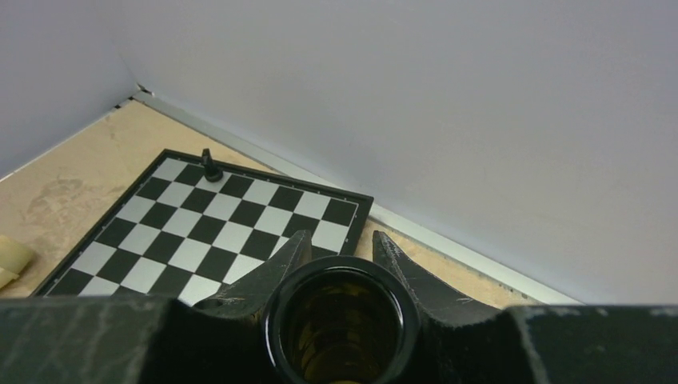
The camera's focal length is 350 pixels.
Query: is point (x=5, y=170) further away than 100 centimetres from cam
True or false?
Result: False.
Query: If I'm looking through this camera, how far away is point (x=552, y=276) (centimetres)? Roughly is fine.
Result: Depth: 35 centimetres.
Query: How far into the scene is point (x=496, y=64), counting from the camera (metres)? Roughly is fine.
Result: Looks like 0.25 metres.
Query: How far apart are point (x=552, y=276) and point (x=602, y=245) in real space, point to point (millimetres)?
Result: Around 69 millimetres.
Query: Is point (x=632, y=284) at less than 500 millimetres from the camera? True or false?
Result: True.
